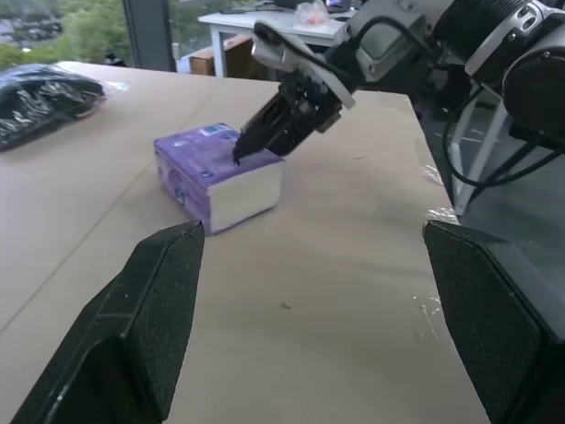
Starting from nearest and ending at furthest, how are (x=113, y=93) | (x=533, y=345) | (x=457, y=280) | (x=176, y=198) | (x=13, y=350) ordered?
(x=533, y=345) → (x=457, y=280) → (x=13, y=350) → (x=176, y=198) → (x=113, y=93)

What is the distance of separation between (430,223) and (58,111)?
1.665ft

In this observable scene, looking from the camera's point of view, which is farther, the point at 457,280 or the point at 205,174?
the point at 205,174

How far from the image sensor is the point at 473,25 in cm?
25.7

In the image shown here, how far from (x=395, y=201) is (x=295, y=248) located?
0.428 ft

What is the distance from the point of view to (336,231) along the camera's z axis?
33.0cm

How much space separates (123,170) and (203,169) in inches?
6.40

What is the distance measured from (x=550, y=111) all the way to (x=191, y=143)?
0.278m

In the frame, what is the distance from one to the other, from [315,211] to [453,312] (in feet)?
0.889

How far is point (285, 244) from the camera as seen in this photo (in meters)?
0.314

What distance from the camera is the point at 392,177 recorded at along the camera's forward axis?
41.3 cm

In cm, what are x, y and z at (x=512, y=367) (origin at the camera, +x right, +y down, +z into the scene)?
(4.1, 2.8, 6.4)

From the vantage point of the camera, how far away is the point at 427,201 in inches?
14.88

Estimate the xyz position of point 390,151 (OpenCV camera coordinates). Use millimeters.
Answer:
(137, -77, 464)

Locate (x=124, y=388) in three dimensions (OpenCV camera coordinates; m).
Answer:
(-0.026, 0.030, 0.060)

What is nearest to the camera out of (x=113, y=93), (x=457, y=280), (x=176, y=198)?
(x=457, y=280)

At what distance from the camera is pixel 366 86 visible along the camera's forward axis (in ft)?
0.954

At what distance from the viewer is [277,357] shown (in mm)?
225

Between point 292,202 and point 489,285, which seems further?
point 292,202

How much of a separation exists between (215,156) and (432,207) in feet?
0.727

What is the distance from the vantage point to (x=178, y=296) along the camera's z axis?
3.06 inches

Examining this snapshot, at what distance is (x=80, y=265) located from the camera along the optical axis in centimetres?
28.5

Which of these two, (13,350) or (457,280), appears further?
(13,350)
